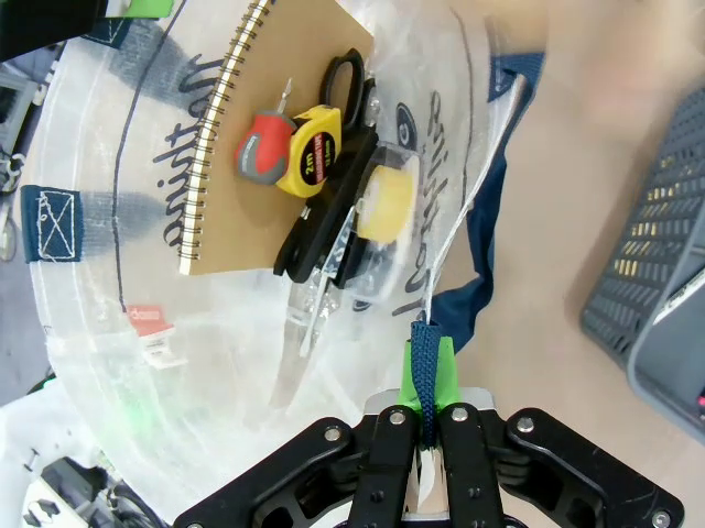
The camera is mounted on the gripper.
(1) Give the depth of the spot at pixel (295, 508) relative to the camera. Report lengths in mm. No need to be exact. Tell me briefly.
Solution: Its depth is about 95mm.
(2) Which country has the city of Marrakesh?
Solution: Morocco.
(3) Say how far the navy strap at pixel (426, 364) is from the spot at pixel (633, 164). Report lengths in mm. No need to be exact. Tell me briefly.
Solution: Estimated: 327mm.
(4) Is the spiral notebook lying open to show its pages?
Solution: No, it's closed.
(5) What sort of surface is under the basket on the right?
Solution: A plain beige tabletop.
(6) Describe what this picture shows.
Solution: A black gripper with green fingertips holds a dark blue strap of a see-through bag, on which a brown spiral notebook, a tape measure, scissors and other small supplies can be seen, with a grey basket off to the right.
